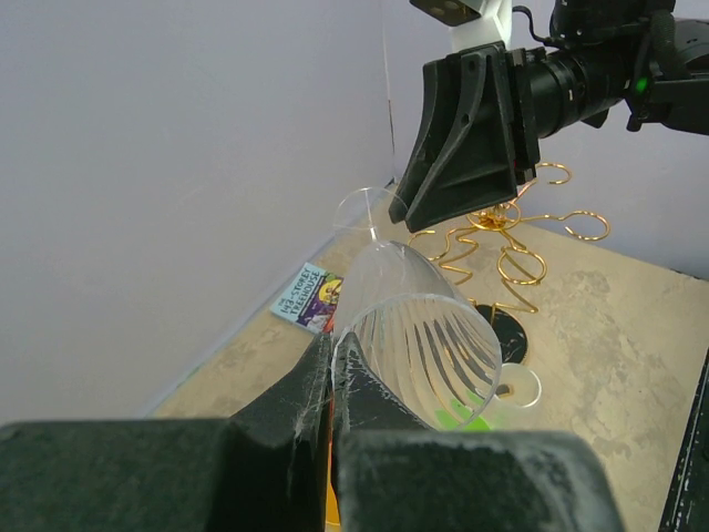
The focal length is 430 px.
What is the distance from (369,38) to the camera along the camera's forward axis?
886 millimetres

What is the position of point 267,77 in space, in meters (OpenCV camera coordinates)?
(-0.154, -0.321, 0.714)

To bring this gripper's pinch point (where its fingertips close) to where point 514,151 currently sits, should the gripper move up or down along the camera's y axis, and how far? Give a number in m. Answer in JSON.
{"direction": "up", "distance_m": 0.107}

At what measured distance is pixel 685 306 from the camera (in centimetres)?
75.1

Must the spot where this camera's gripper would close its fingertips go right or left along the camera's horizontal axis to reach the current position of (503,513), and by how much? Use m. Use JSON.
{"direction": "right", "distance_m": 0.018}

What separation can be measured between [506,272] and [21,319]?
0.792 meters

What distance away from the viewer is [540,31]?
72.9cm

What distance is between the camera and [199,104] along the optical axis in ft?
2.077

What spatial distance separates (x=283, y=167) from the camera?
812mm

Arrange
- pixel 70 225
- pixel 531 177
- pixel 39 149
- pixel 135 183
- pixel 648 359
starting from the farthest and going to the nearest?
pixel 648 359, pixel 135 183, pixel 70 225, pixel 39 149, pixel 531 177

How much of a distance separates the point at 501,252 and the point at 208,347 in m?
0.614

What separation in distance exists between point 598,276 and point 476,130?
26.13 inches

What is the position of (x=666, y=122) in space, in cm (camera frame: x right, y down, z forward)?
(22.0, -10.6, 30.6)

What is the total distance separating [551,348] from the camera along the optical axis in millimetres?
727

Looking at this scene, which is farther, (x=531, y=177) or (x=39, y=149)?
(x=39, y=149)

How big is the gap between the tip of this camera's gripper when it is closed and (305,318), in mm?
678

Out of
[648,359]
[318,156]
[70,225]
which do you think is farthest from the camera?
[318,156]

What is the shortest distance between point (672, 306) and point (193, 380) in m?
0.865

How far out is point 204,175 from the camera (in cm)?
68.0

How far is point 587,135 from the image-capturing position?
0.788 meters

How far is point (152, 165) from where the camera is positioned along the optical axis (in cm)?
60.7

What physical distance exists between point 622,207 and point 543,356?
1.162 feet

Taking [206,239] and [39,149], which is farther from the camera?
[206,239]

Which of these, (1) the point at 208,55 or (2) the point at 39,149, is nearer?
(2) the point at 39,149

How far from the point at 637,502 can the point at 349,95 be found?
33.07 inches

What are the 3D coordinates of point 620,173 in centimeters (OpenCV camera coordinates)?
(48.6, -18.0, 79.5)

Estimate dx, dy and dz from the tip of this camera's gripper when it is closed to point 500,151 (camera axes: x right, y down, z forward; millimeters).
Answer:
(103, -105, 142)
